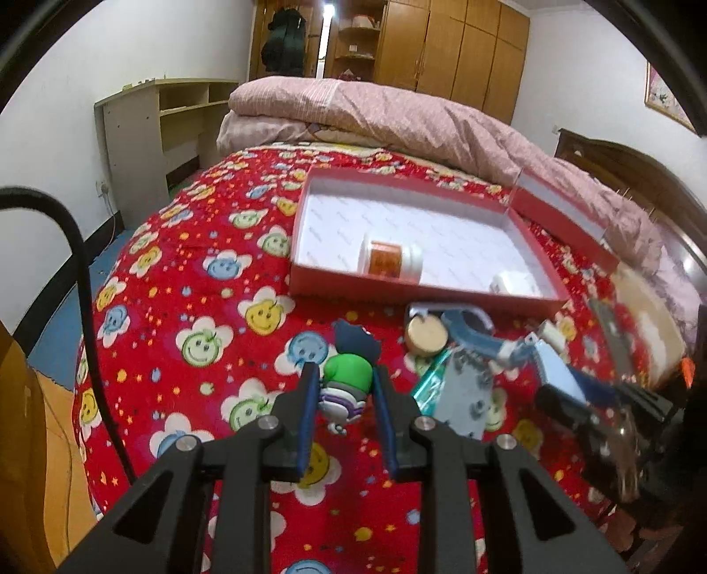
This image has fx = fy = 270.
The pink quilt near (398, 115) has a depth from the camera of 63.8 centimetres.
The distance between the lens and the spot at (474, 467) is 6.2 centimetres.
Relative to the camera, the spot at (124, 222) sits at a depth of 107.5 centimetres.
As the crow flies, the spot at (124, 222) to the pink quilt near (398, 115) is 142.2 centimetres.
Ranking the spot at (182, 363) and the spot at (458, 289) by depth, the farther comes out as the spot at (458, 289).
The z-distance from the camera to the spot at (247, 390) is 15.3 centimetres.
